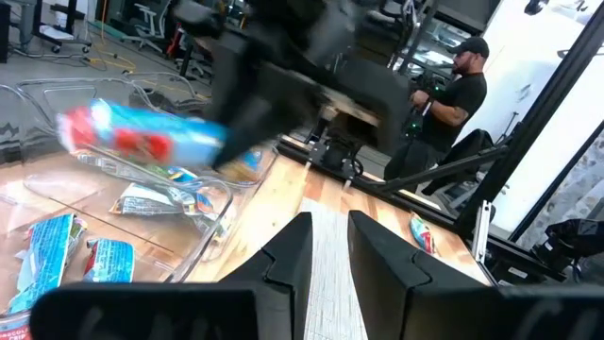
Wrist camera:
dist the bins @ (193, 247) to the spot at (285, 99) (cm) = 22.8
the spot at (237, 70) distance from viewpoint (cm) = 20.3
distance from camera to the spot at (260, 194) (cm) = 53.2
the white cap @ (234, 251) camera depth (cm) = White cap not found
